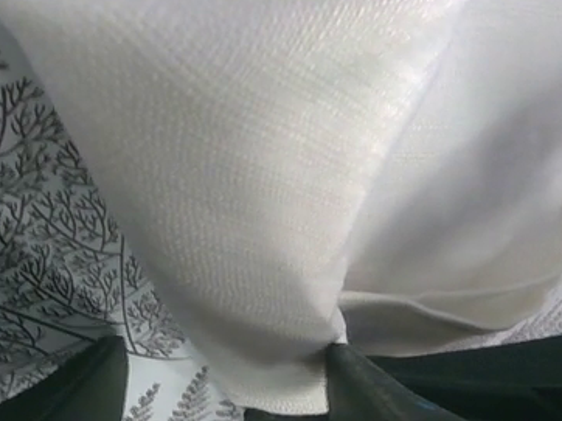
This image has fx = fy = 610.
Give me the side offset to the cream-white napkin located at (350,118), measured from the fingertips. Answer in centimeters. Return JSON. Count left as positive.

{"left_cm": -2.0}

